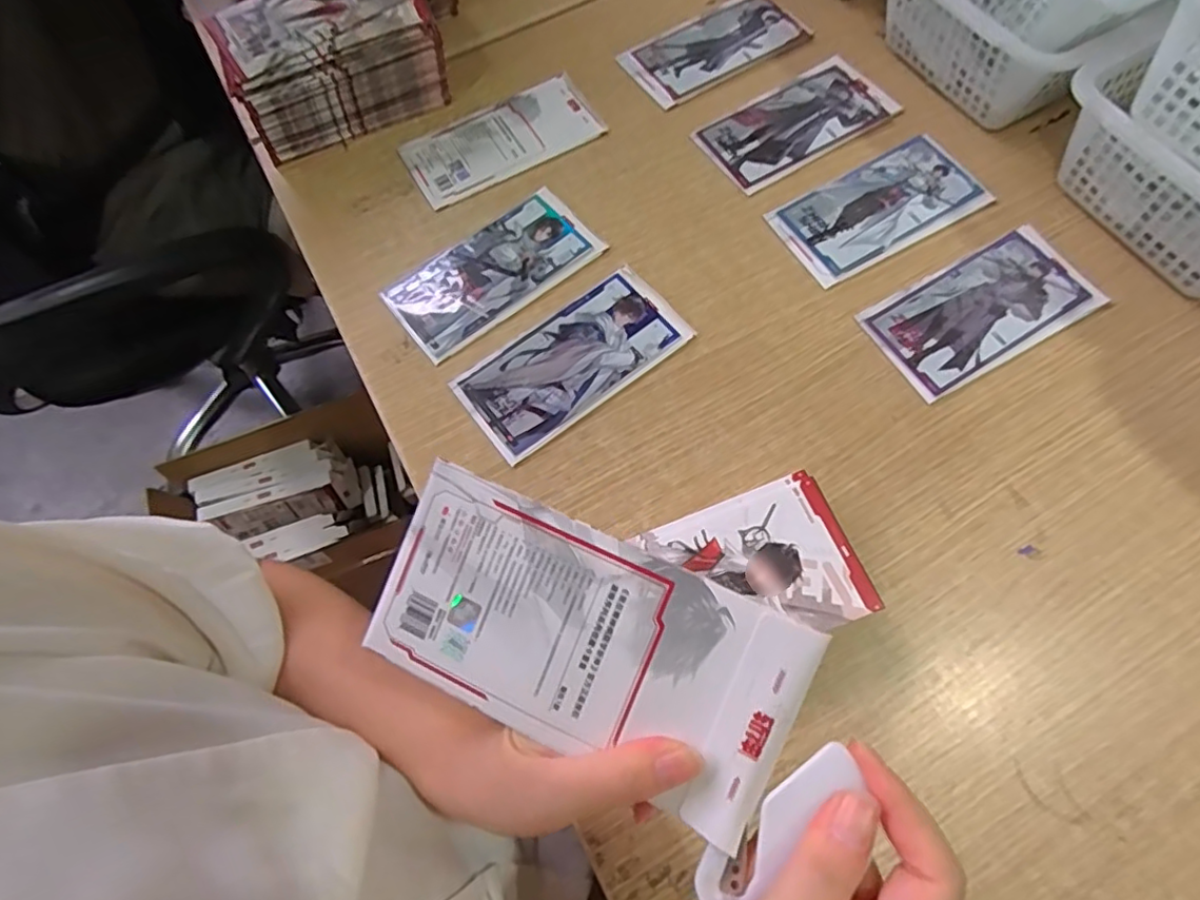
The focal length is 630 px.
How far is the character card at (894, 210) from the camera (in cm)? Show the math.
Edge pixels: (792, 253), (962, 166)
Physical size ≈ 15.0 cm
Size in the image = √((962 - 792)² + (253 - 166)²) = 191 px
Distance = focal length × physical size / size in the image = 630 × 15.0 / 191 = 49.5 cm
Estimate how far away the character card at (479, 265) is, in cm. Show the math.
Edge pixels: (405, 331), (575, 216)
Physical size ≈ 15.8 cm
Size in the image = √((575 - 405)² + (331 - 216)²) = 205 px
Distance = focal length × physical size / size in the image = 630 × 15.8 / 205 = 48.6 cm
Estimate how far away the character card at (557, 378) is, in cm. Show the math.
Edge pixels: (479, 426), (662, 297)
Physical size ≈ 16.1 cm
Size in the image = √((662 - 479)² + (426 - 297)²) = 224 px
Distance = focal length × physical size / size in the image = 630 × 16.1 / 224 = 45.3 cm
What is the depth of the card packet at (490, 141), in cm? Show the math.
Edge pixels: (414, 180), (587, 103)
Physical size ≈ 16.3 cm
Size in the image = √((587 - 414)² + (180 - 103)²) = 189 px
Distance = focal length × physical size / size in the image = 630 × 16.3 / 189 = 54.3 cm
